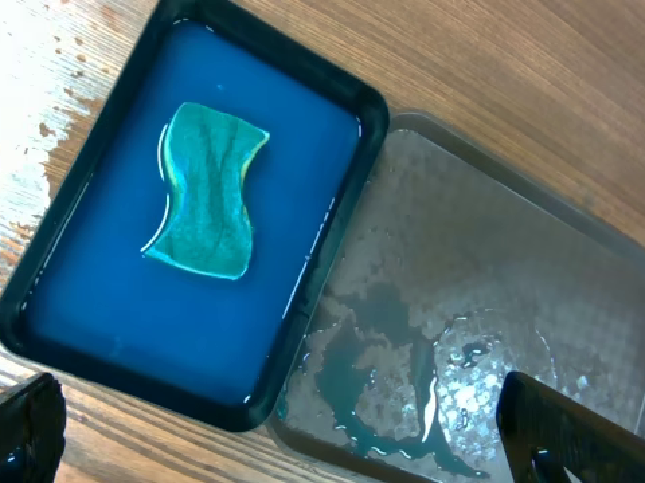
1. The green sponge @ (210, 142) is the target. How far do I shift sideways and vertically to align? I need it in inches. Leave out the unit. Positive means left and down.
[1.9, -0.1]
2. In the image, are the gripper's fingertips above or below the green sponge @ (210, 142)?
below
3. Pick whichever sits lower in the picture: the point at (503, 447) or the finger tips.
the point at (503, 447)
